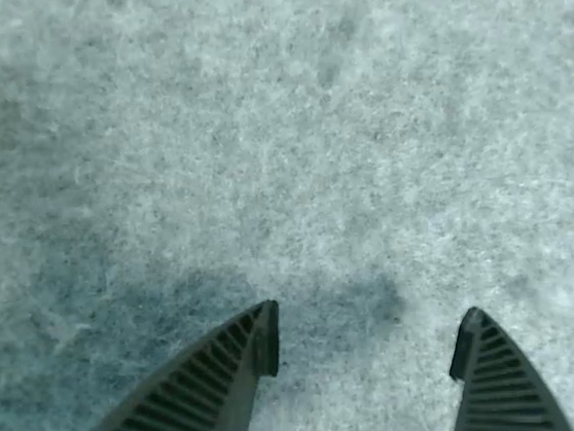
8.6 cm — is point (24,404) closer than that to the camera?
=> Nope
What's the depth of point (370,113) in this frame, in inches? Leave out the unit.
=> 6.2
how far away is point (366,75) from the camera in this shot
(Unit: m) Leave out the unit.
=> 0.160
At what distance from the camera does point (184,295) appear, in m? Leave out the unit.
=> 0.143
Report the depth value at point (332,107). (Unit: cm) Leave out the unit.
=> 15.7
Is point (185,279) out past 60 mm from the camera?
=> Yep
